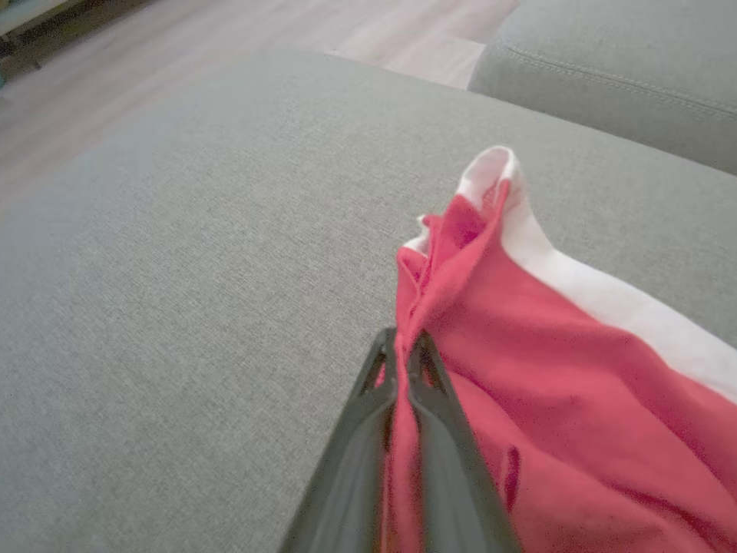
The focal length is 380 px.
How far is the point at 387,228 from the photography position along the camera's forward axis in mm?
250

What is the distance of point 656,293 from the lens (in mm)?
191

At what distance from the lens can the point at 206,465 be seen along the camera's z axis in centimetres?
18.5

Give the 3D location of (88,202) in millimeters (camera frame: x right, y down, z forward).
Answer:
(-233, -61, 336)

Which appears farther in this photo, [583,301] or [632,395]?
[583,301]

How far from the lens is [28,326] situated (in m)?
0.266

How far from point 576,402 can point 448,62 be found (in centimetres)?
121.2

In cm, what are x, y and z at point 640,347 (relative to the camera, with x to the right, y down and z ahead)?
(10.4, 2.7, 13.5)

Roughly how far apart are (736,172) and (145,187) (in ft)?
1.804

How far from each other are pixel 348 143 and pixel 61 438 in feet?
0.897

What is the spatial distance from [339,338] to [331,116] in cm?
22.6

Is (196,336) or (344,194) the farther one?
(344,194)

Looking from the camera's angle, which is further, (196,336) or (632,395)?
(196,336)

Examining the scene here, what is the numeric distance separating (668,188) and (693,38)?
0.278 metres

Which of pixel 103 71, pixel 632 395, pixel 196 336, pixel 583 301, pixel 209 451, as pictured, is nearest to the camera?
pixel 632 395

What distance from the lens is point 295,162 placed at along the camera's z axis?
1.024ft

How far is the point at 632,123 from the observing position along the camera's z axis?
0.388 meters

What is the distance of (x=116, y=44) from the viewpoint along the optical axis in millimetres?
1584

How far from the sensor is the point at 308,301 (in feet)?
0.744

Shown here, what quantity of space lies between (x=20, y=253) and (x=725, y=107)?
0.638 m

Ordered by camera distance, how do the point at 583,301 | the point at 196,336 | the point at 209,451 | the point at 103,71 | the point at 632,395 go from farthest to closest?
the point at 103,71
the point at 196,336
the point at 209,451
the point at 583,301
the point at 632,395

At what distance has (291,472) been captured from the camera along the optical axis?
17.3 cm

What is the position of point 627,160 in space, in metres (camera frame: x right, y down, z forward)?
(0.188, -0.084, 0.266)
